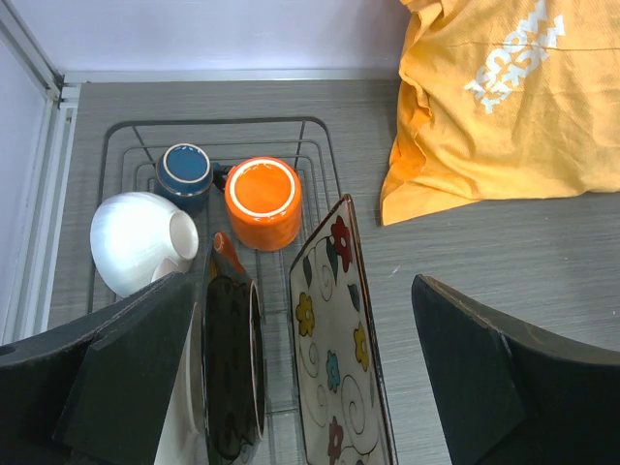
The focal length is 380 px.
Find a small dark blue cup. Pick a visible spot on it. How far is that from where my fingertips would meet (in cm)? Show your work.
Where the fingertips would meet: at (302, 281), depth ≈ 14.9 cm
Small dark blue cup: at (183, 171), depth ≈ 41.6 cm
Forward = object depth - fingertip depth = 41.6 - 14.9 = 26.7 cm
Right of the fingertips ≈ -13.6 cm
Down from the fingertips ≈ -8.7 cm
Total distance = sqrt(forward^2 + right^2 + down^2) = sqrt(26.7^2 + (-13.6)^2 + (-8.7)^2) = 31.2 cm
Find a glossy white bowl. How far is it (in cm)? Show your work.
Pixel: (136, 237)
Edge pixels: (93, 258), (189, 216)
Apparent size = sqrt((189 - 93)^2 + (258 - 216)^2) = 105 px
Physical size ≈ 10.1 cm
Distance = focal length * physical size / apparent size = 380 * 10.1 / 105 = 36.6 cm
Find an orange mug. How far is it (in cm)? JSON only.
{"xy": [263, 201], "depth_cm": 40.5}
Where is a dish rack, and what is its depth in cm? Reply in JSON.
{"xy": [223, 124], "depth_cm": 56.2}
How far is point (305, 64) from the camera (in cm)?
61.4
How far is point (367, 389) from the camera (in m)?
0.249
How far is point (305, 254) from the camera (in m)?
0.382
